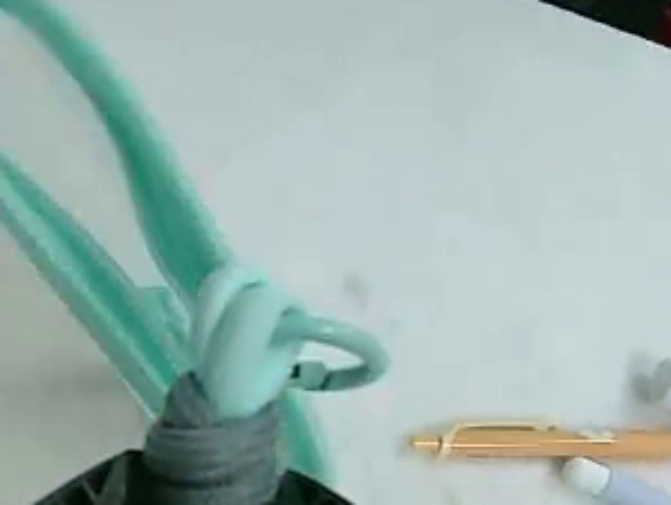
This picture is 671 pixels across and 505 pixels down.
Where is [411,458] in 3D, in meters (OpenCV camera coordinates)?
(0.029, 0.078, 0.381)

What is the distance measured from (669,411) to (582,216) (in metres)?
0.091

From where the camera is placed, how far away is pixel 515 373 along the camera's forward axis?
1.335ft

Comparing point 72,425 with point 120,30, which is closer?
point 72,425

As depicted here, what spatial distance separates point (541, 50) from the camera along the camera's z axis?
49.0cm

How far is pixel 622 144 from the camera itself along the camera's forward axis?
1.551 ft

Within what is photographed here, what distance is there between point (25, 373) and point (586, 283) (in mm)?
231

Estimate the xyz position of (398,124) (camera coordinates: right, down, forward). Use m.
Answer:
(0.027, -0.056, 0.456)

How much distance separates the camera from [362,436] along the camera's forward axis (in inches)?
15.00

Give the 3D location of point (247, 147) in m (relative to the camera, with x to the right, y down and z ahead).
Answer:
(-0.037, -0.045, 0.435)

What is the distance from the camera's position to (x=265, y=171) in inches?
16.96

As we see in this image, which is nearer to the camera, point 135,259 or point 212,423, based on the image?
point 212,423

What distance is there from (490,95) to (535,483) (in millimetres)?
180

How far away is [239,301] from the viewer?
12.8 cm

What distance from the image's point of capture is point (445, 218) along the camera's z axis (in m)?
0.436

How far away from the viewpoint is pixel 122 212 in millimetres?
408

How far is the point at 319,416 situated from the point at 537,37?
22.0cm

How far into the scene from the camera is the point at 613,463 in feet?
1.306

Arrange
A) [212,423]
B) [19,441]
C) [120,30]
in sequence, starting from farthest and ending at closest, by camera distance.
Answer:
[120,30]
[19,441]
[212,423]

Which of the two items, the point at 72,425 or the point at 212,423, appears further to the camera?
the point at 72,425

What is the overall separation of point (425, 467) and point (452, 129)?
0.158 m

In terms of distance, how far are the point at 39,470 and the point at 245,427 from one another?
0.808 feet

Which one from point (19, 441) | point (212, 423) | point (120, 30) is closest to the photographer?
point (212, 423)
